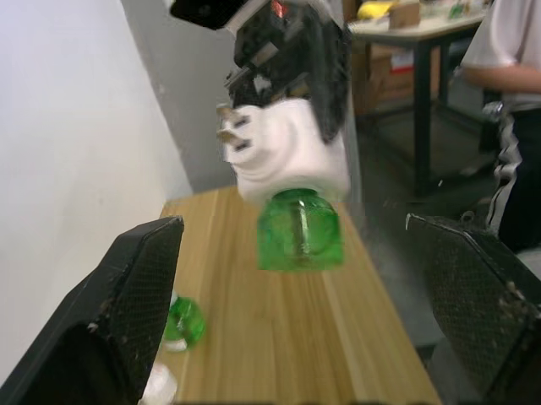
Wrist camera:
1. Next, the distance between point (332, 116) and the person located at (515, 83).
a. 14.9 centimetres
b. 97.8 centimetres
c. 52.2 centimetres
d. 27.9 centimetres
b.
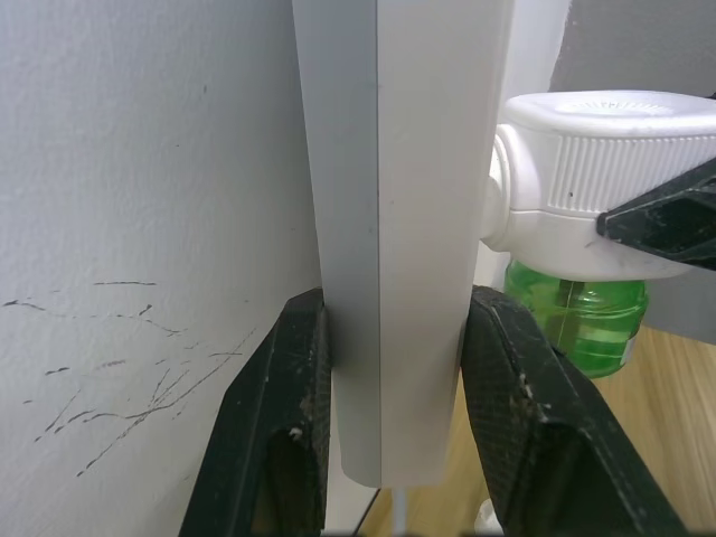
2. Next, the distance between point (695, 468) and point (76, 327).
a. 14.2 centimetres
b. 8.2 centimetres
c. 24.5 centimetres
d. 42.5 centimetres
d.
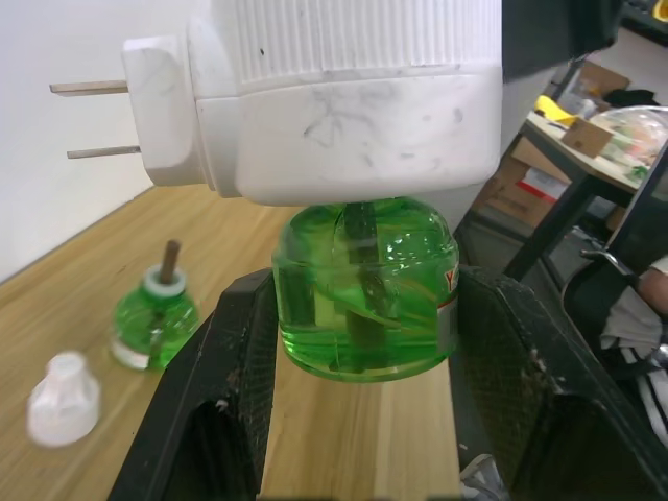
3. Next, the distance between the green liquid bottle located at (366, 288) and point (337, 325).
1.0 centimetres
